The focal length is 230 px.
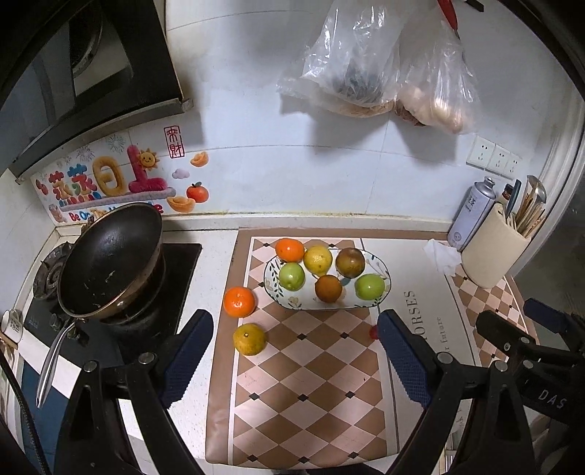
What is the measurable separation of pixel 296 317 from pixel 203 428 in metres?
0.283

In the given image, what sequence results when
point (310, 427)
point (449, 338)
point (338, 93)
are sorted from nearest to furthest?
1. point (338, 93)
2. point (310, 427)
3. point (449, 338)

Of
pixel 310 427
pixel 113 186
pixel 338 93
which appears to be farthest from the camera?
pixel 113 186

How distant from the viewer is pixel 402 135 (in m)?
0.406

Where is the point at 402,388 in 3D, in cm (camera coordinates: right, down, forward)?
(19.9, 25.9, 31.7)

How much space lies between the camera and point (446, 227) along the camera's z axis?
594 millimetres

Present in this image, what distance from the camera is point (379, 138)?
419 mm

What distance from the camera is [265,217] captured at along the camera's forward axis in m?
0.570

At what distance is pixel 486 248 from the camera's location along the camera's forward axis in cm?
41.8

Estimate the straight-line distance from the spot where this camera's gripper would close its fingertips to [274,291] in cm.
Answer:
32.4

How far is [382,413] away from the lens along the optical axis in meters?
0.288

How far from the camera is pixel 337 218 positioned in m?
0.576

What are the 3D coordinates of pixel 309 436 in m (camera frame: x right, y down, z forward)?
(0.026, 0.307, 0.268)

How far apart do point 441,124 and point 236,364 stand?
56.7 cm

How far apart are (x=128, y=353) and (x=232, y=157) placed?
48.2 cm

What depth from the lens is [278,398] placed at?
315 millimetres

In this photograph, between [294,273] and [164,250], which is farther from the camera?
[164,250]

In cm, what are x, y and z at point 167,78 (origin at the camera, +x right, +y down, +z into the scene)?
(-20.0, -26.8, 23.6)

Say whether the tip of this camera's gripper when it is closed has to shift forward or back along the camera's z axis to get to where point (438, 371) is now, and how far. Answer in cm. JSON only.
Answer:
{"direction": "back", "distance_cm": 6.9}

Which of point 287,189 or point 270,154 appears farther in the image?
point 287,189

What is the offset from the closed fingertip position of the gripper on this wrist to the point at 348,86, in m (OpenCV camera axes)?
(0.077, -0.261, 0.117)

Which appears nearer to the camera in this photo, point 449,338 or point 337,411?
point 337,411

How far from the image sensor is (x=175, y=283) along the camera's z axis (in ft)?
1.518

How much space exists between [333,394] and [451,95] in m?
0.555

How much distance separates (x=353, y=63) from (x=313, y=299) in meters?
0.424

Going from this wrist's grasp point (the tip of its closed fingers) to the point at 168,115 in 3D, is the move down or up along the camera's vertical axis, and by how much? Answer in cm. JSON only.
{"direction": "up", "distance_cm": 26.4}

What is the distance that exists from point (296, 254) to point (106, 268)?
0.466 metres
